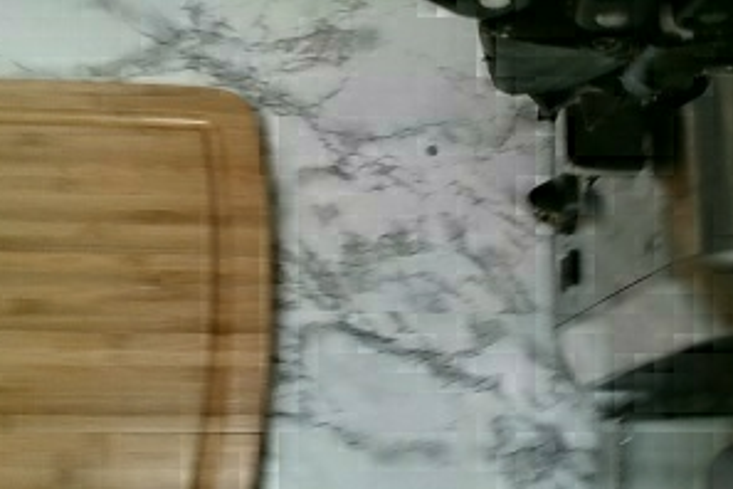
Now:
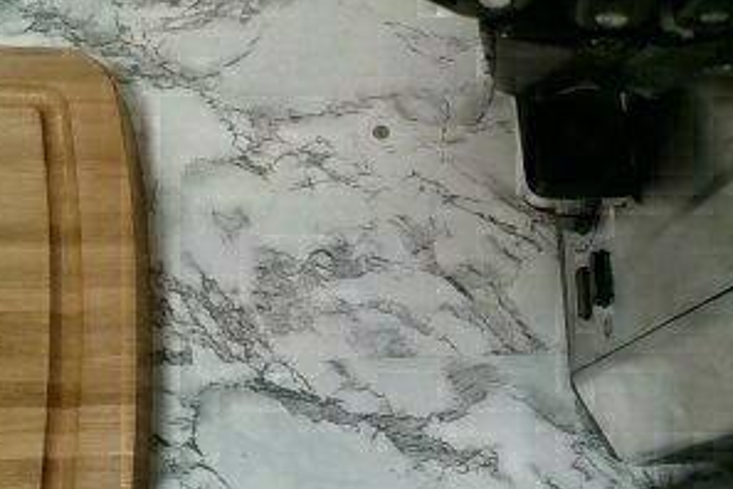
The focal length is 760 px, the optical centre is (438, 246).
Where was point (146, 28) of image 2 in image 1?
[269, 69]
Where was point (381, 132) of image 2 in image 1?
[432, 150]
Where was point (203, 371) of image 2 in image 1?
[305, 315]
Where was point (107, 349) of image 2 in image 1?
[250, 298]
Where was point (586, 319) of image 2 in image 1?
[564, 293]
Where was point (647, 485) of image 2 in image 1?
[599, 407]
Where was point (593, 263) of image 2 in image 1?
[570, 256]
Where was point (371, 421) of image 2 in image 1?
[417, 354]
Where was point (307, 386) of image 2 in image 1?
[374, 328]
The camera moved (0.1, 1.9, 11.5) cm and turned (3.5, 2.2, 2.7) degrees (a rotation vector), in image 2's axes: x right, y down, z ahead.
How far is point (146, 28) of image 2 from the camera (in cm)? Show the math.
Match in image 1: (269, 69)
Lens distortion: small
Without the rotation = (269, 69) rotated by (-3.5, -2.2, -2.7) degrees = (233, 125)
Disparity in y = 125 − 28 = 97 px
Pixels from centre = 125 − 246 = -121 px
Depth = (focal length × move down − pixels from centre × move ahead) ÷ disparity = (760 × 1.9 − (-121) × 11.5) ÷ 97 = (1444 − (-1391.5)) ÷ 97 = 2835.5 ÷ 97 = 29.2 cm
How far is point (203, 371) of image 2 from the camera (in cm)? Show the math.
Match in image 1: (305, 315)
Lens distortion: small
Without the rotation = (305, 315) rotated by (-3.5, -2.2, -2.7) degrees = (278, 370)
Disparity in x = 278 − 203 = 75 px
Pixels from centre = 278 − 438 = -160 px
Depth = (focal length × move right − pixels from centre × move ahead) ÷ disparity = (760 × 0.1 − (-160) × 11.5) ÷ 75 = (76 − (-1840)) ÷ 75 = 1916 ÷ 75 = 25.5 cm
